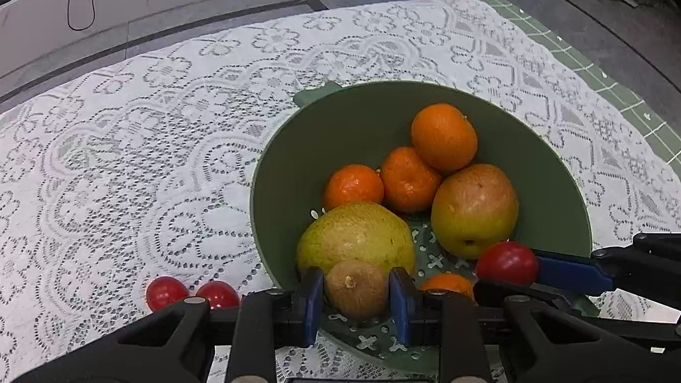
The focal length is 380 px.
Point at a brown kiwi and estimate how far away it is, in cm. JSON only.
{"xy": [356, 288], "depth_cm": 14.5}
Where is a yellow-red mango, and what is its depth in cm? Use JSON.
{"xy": [474, 209], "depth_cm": 22.9}
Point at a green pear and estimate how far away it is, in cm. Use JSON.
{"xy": [356, 237], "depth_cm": 20.2}
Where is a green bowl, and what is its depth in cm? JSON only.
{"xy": [359, 124], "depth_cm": 26.1}
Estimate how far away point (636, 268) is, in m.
0.135
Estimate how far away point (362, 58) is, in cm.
42.1
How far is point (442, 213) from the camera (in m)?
0.240
